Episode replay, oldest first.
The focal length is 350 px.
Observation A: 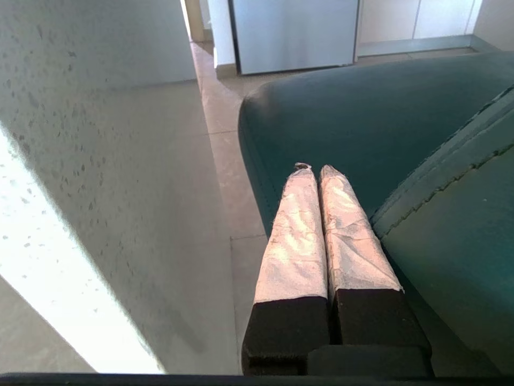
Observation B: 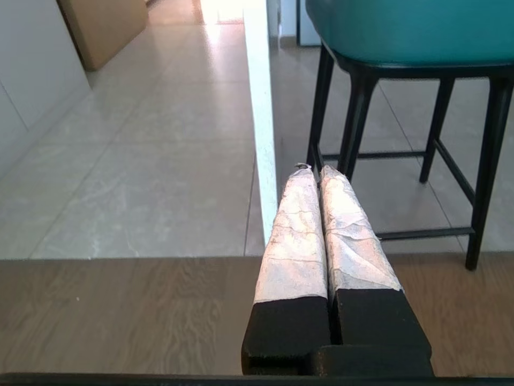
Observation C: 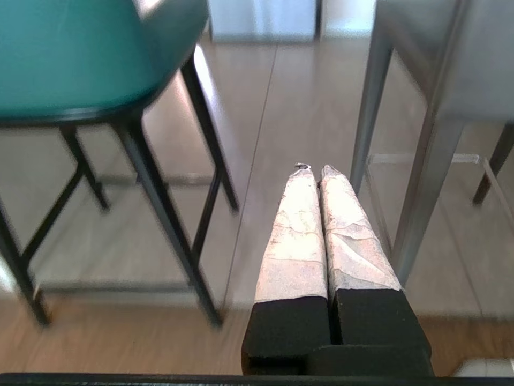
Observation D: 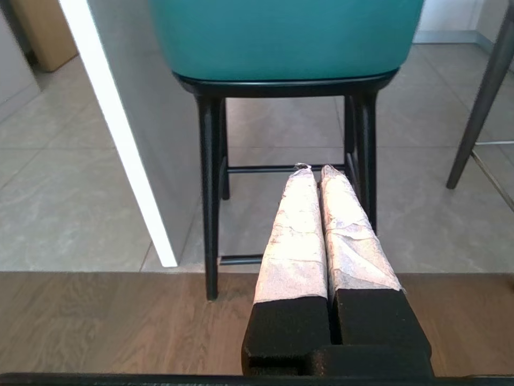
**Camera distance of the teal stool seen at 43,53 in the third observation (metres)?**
Roughly 0.38 m

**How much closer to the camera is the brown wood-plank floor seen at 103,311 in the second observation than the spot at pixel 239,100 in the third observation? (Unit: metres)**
0.70 m

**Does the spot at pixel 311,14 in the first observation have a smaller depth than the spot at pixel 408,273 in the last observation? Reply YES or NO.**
NO

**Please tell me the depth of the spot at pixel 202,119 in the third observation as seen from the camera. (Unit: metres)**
Roughly 0.81 m

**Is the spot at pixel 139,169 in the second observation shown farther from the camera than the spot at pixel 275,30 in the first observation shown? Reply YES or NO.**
NO

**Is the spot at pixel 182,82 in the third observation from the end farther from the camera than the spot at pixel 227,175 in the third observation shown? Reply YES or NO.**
YES

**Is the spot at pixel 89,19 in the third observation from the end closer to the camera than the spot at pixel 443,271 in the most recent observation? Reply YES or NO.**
NO

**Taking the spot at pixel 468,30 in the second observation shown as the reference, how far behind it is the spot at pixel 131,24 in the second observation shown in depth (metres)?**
Roughly 2.14 m

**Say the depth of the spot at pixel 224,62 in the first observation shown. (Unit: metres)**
Roughly 1.84 m

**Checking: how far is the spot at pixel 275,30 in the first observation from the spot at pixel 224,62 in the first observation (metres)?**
Roughly 0.31 m

